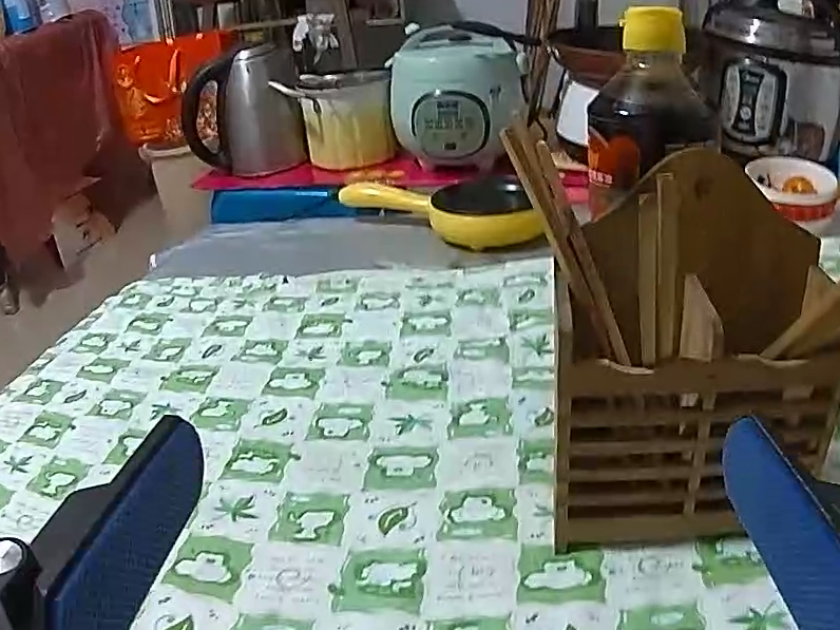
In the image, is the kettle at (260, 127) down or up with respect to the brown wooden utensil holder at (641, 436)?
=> Up
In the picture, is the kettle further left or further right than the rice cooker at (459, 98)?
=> Left
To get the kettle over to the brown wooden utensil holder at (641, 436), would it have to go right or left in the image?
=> Right
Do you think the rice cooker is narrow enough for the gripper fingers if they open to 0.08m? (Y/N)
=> N
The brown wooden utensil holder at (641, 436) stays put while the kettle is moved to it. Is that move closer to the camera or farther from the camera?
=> Closer
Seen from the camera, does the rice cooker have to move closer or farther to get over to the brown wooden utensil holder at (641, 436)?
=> Closer
